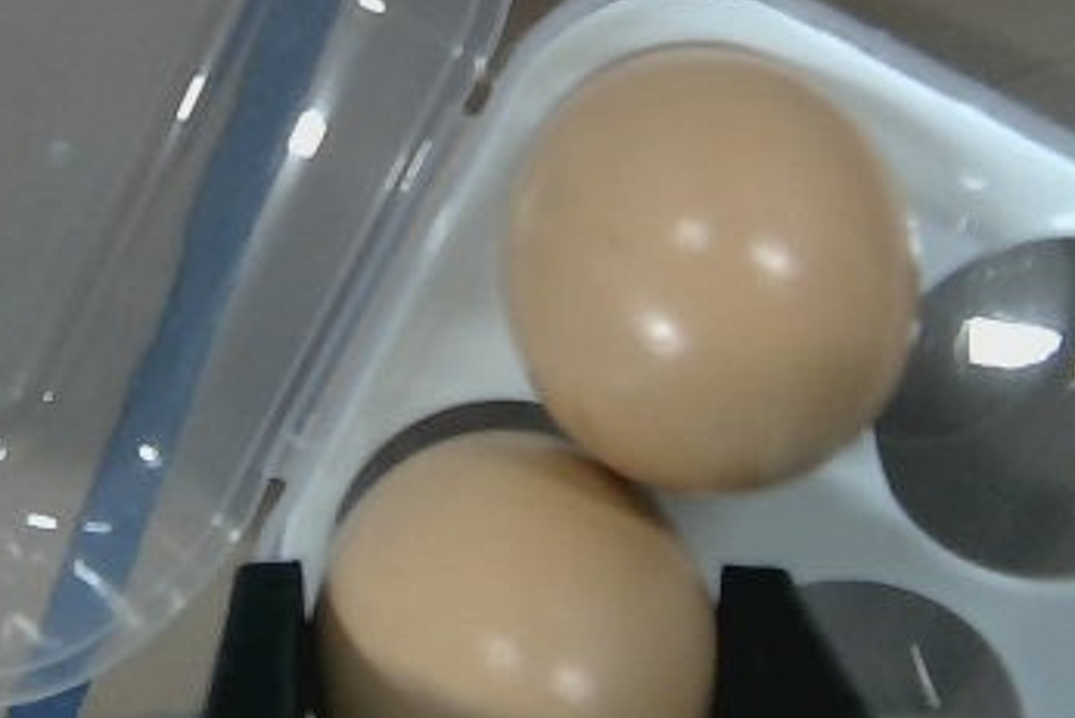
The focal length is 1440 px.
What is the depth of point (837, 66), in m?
0.154
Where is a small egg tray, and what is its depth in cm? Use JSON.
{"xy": [1061, 676], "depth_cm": 16.7}
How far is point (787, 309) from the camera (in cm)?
13.7
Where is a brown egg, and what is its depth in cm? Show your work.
Position in the image: (517, 613)
Edges: (321, 660), (713, 660)
Apparent span = 713 − 321 = 392 px
True span ≈ 3.8 cm
Distance = focal length × true span ÷ apparent span = 1440 × 3.8 ÷ 392 = 14.0 cm
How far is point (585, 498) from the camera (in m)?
0.146
